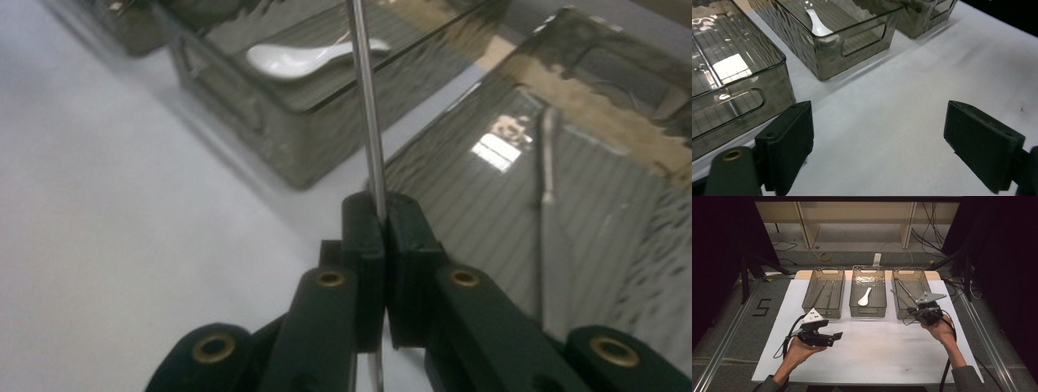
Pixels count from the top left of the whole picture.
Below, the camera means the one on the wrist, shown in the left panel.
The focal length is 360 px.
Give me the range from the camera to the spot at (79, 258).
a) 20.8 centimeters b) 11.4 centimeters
a

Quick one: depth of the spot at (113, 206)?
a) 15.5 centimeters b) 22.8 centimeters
b

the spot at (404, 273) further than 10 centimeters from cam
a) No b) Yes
a

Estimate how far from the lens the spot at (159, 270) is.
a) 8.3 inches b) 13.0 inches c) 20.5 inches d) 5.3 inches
a

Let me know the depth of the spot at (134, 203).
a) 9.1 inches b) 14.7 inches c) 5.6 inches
a

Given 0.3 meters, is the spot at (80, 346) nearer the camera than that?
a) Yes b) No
a

